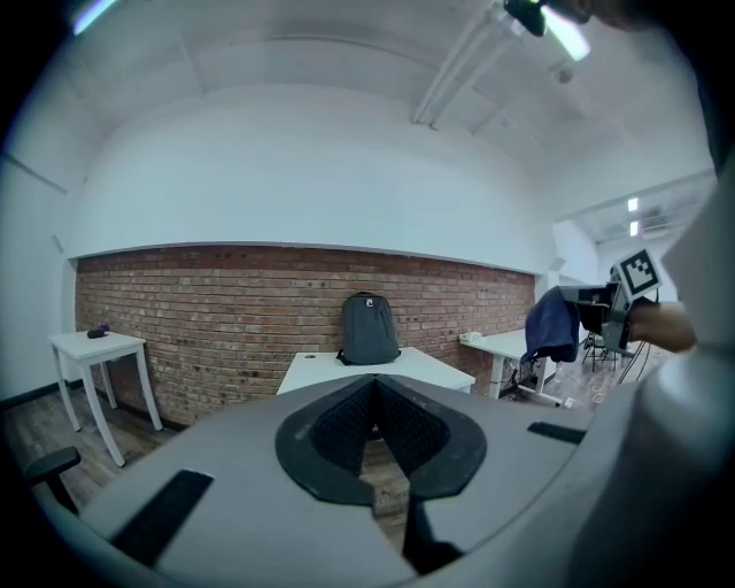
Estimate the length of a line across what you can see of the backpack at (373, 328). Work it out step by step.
Real span ≈ 27.5 cm
Edges: (342, 328), (393, 328)
Span in the image = 393 - 342 = 51 px
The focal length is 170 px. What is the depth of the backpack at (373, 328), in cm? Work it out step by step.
Depth = focal length * real span / span in the image = 170 * 27.5 / 51 = 91.7 cm
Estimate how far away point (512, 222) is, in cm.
138.8
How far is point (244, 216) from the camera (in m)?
0.835
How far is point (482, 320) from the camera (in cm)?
140.5
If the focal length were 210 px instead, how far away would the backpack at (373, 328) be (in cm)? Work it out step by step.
Depth = focal length * real span / span in the image = 210 * 27.5 / 51 = 113.2 cm
